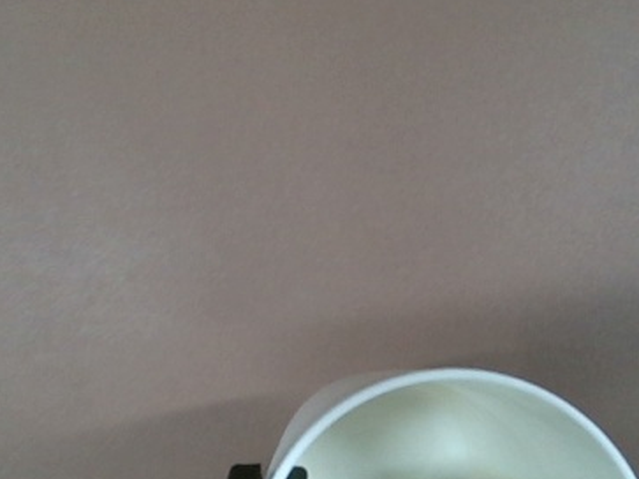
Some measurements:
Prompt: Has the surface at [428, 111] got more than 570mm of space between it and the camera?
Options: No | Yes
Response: No

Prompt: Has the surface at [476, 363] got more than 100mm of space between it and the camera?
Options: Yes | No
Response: Yes

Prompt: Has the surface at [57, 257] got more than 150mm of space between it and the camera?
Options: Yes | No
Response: Yes

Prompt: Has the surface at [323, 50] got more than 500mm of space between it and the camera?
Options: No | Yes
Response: No

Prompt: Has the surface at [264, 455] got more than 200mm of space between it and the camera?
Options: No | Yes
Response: Yes

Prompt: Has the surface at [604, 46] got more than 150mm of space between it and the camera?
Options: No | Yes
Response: Yes

